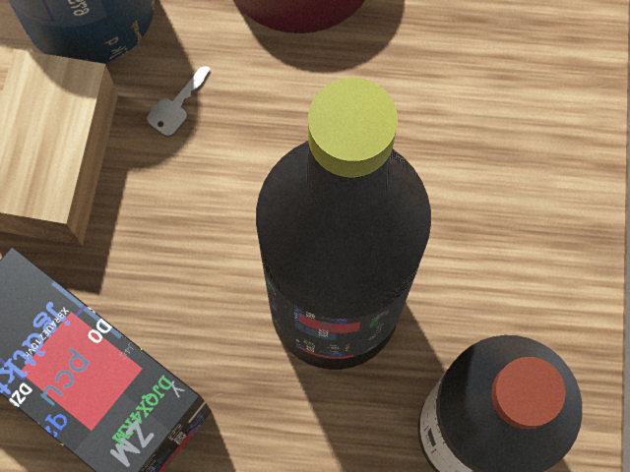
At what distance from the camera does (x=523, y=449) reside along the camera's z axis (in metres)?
0.52

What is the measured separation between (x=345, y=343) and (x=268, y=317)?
10.1 cm

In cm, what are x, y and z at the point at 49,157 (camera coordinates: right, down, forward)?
(-15.0, -4.4, 64.4)

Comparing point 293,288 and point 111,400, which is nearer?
point 293,288

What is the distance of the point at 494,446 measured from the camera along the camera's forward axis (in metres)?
0.52

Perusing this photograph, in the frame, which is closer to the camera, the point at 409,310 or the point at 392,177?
the point at 392,177

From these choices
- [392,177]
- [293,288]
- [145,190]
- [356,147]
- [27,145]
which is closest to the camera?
[356,147]

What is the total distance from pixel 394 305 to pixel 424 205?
0.07 meters

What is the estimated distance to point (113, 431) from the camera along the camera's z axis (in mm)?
581

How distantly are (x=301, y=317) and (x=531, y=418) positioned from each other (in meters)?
0.12

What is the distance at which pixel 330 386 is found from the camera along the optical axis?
0.66 metres

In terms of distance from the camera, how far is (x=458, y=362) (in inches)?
21.34

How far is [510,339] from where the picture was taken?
543 millimetres

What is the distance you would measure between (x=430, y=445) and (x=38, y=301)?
0.726ft

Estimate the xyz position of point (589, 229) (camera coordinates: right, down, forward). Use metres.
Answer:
(0.165, -0.004, 0.682)

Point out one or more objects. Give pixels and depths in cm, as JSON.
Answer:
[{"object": "key", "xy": [173, 108], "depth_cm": 69.9}, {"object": "block", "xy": [52, 144], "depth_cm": 64.6}]

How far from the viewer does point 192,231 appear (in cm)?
68.1

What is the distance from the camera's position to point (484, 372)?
1.711 feet
